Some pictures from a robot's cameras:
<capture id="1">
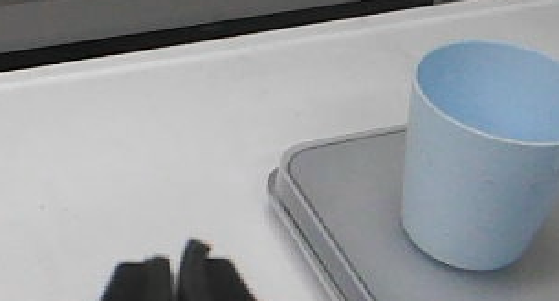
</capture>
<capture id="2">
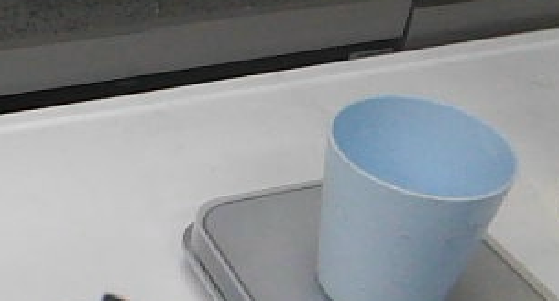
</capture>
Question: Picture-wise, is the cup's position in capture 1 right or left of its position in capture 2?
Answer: Right

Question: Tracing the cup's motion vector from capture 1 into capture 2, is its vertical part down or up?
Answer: Down

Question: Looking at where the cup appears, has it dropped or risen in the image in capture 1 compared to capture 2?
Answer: Risen

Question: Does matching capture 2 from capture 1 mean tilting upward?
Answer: Yes

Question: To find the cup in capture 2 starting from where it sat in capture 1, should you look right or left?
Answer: Left

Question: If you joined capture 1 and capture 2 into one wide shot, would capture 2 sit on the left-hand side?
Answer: No

